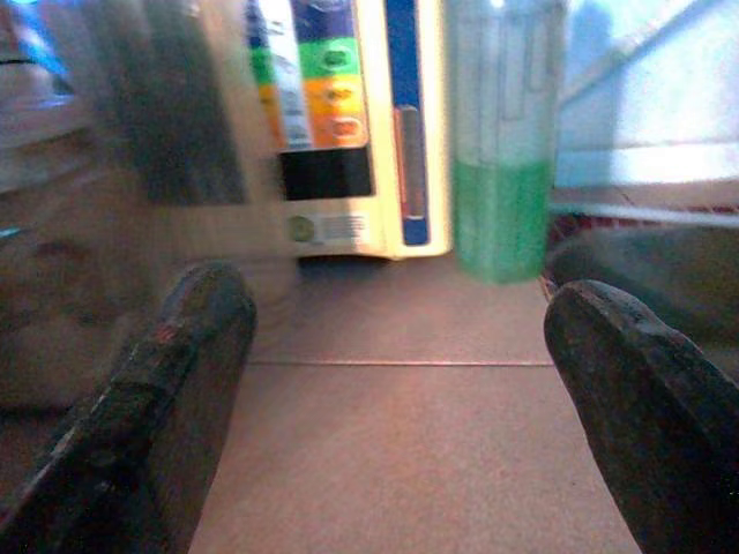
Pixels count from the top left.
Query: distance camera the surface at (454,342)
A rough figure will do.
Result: about 11 inches
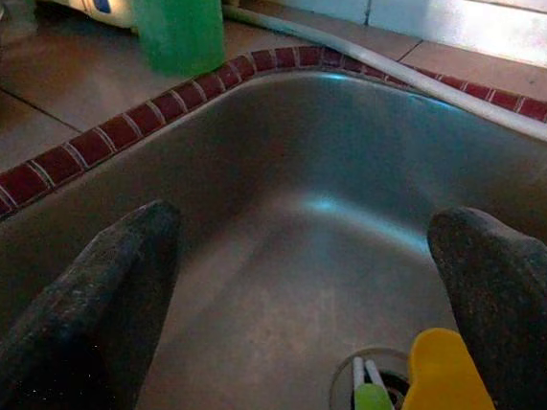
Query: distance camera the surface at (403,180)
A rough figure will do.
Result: about 12 inches
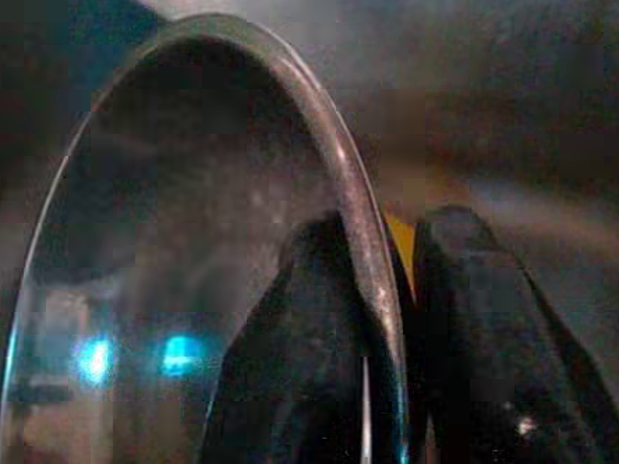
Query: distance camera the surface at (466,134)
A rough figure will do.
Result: about 10 inches
